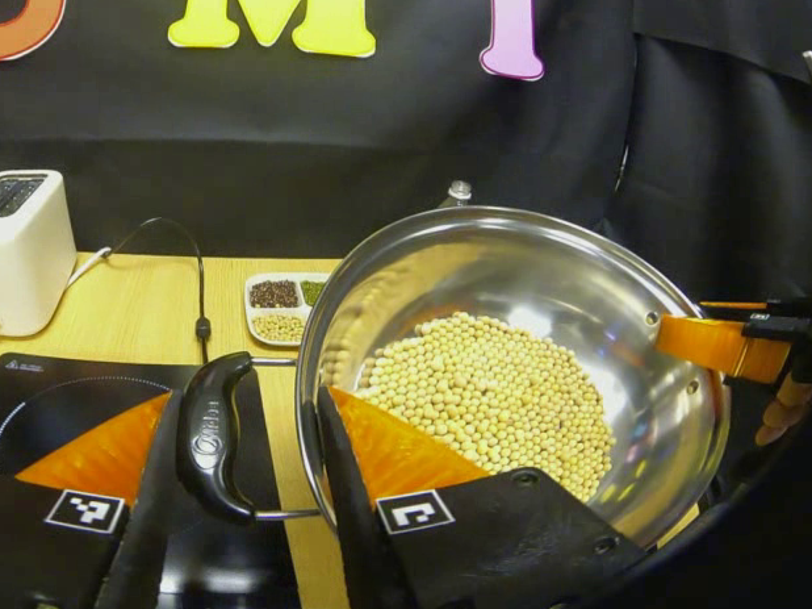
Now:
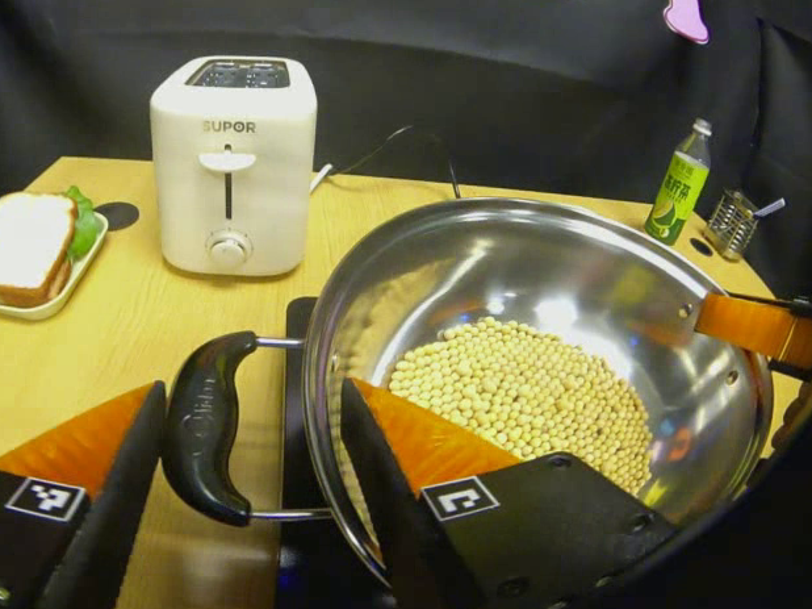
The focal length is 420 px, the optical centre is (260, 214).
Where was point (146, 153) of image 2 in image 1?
out of view
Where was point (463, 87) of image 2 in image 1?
[233, 167]
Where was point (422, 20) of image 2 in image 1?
[190, 111]
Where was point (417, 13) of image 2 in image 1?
[185, 106]
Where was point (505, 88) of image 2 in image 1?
[277, 163]
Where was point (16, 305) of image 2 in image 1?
out of view
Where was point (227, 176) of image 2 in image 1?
out of view
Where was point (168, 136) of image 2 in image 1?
out of view
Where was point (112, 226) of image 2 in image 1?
out of view
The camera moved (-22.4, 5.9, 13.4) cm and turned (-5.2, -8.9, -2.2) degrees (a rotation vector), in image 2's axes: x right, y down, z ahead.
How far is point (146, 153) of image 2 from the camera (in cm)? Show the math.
In image 1: out of view, so can't triangulate
Estimated depth ≈ 57.7 cm
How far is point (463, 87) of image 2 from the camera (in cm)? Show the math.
In image 1: (233, 167)
Lens distortion: too large to triangulate
Estimated depth ≈ 52.4 cm
